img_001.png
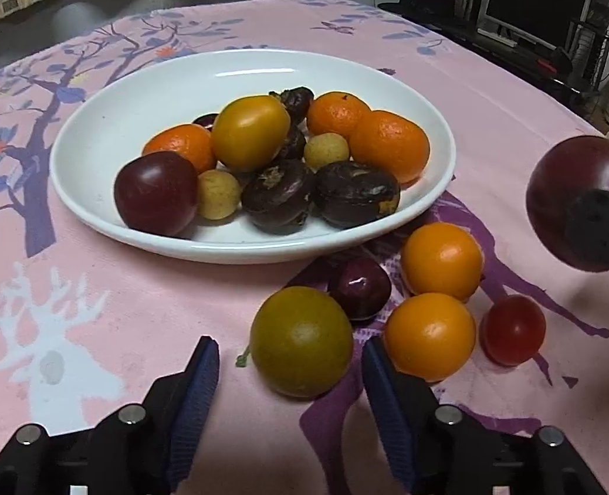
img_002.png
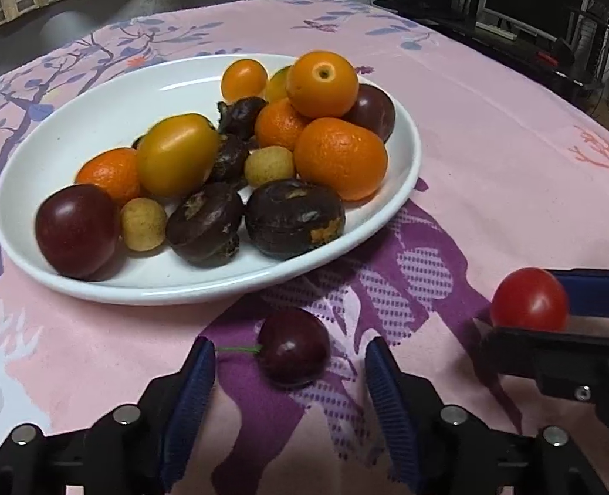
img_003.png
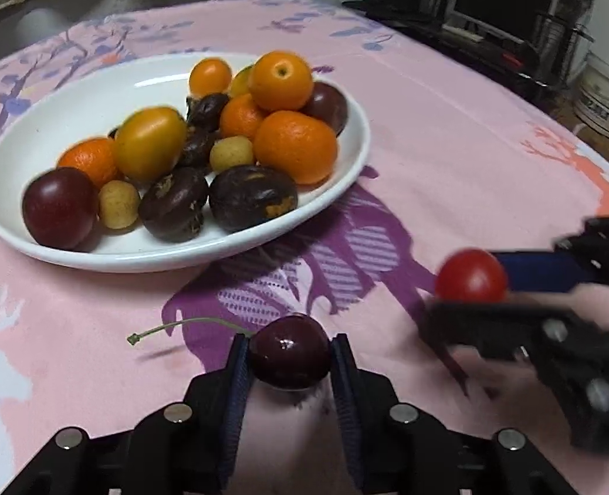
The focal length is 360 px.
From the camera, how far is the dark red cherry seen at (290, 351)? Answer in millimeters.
approx. 106 millimetres

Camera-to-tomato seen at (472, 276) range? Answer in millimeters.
approx. 119 millimetres

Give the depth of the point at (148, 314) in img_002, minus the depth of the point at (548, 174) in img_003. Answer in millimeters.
-120 millimetres

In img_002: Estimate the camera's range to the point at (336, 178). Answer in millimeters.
approx. 161 millimetres

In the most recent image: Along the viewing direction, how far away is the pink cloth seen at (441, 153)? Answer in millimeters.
approx. 260 millimetres

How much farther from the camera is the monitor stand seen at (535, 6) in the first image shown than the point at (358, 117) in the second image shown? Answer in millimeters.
761 millimetres

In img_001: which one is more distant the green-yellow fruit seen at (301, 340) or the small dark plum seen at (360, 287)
the small dark plum

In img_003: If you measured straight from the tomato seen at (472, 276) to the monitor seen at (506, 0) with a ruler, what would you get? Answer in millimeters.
approx. 1491 millimetres

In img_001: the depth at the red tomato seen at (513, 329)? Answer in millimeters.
approx. 129 millimetres

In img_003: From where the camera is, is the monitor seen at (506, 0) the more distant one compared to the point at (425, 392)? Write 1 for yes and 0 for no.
1

